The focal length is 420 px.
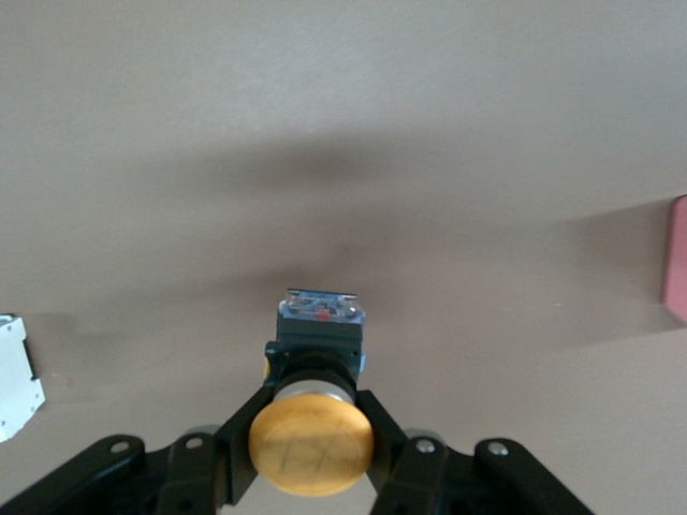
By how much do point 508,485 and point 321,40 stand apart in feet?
0.82

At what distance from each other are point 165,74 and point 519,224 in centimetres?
25.7

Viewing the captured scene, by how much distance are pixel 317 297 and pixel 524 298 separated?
0.660 ft

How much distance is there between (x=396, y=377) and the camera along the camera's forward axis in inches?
13.16

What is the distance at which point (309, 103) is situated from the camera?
10.41 inches

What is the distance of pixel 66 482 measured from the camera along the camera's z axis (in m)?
0.10

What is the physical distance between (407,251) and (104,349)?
0.24m

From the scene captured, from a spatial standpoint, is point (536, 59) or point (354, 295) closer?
point (354, 295)

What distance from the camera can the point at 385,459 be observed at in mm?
110

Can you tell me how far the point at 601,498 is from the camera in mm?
395

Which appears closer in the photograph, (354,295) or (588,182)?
(354,295)

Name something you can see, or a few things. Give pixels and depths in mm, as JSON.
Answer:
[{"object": "yellow button", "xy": [311, 443], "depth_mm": 117}]

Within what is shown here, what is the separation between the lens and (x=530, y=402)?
1.161 ft

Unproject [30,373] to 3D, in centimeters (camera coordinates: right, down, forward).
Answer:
(-23.3, 8.5, 30.4)

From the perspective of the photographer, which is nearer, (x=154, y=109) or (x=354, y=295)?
(x=354, y=295)

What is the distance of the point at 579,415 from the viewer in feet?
1.19

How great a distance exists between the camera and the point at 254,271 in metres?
0.30

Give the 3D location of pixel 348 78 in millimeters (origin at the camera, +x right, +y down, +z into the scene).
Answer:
(1, -114, 262)
